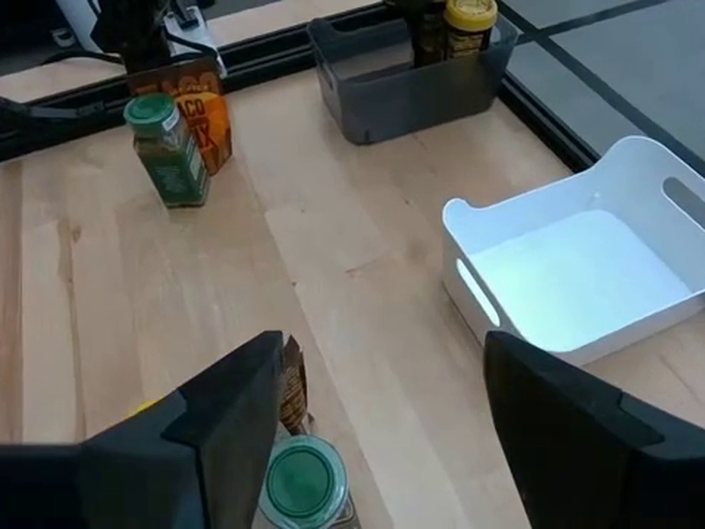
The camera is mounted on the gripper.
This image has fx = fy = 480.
If a cord tied at the lens exactly reached the green-lid jar located at (304, 491), would it be too short for the green-lidded jar located at (165, 141)? Answer in JSON. -> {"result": "yes"}
Compared with the spot now at the image centre, does the white tray located at (589, 262) slip out of the picture earlier or later when the camera turns left? Answer in JSON. -> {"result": "earlier"}
Assuming they are the same real size, which would fill less of this camera's frame, the green-lid jar located at (304, 491) or the green-lidded jar located at (165, 141)? Answer in JSON. -> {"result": "the green-lidded jar"}
If I poke the right side of the green-lidded jar located at (165, 141), as seen in the image, does it move closer to the green-lid jar located at (304, 491)? Answer in JSON. -> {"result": "no"}
Shove the green-lidded jar located at (165, 141) away from the green-lid jar located at (304, 491): does it go right or left in this picture? Answer in JSON. -> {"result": "left"}
